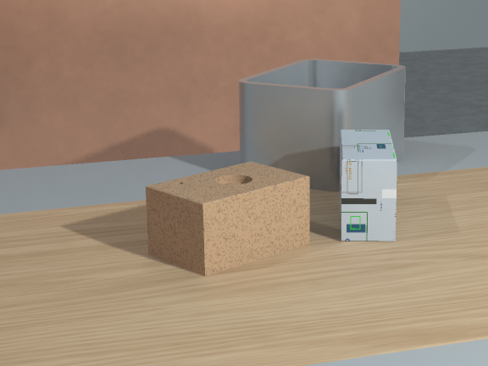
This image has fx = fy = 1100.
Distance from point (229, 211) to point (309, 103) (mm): 184
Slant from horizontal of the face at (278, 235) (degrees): 90
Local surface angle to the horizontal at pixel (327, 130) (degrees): 90
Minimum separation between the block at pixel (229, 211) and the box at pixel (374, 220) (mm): 20
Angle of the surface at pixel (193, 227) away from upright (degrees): 0
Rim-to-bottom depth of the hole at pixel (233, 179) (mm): 5
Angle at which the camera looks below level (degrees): 15
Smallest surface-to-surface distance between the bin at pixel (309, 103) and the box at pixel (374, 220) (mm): 30
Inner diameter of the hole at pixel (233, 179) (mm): 23
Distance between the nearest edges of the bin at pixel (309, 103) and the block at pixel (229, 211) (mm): 98
